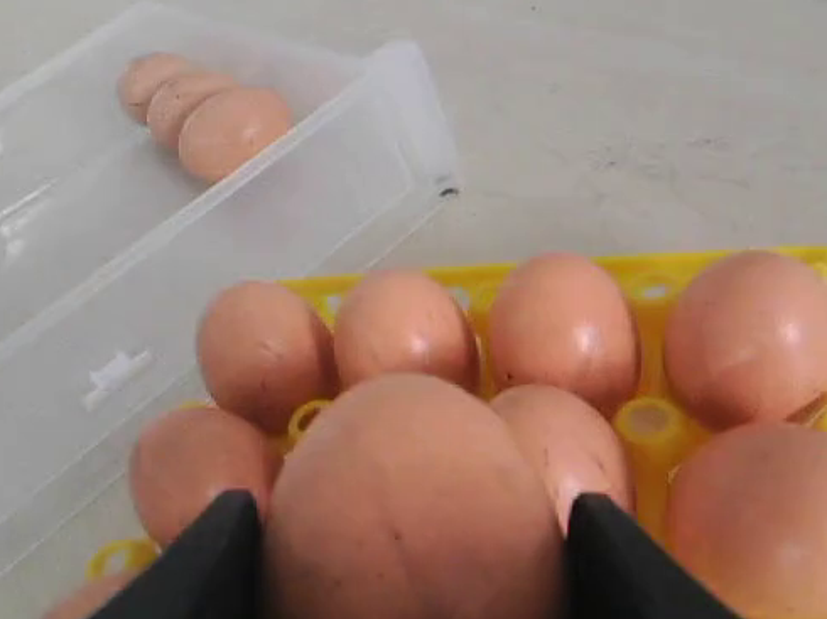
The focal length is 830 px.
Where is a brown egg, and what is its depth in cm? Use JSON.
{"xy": [414, 575], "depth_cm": 9.2}
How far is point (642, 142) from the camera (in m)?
0.359
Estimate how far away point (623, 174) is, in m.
0.348
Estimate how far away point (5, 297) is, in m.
0.421
